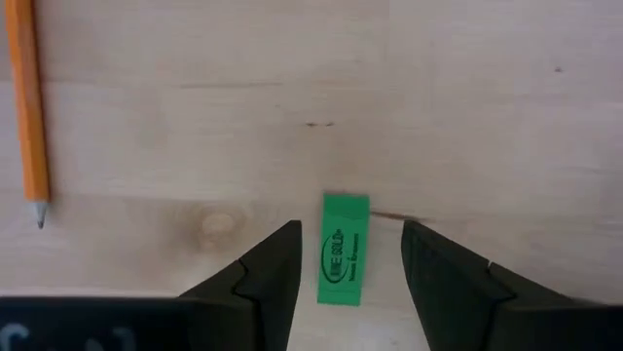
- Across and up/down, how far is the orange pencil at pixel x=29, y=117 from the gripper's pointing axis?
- 0.127 meters to the left / 0.035 meters up
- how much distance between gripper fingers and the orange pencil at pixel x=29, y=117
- 0.136 meters
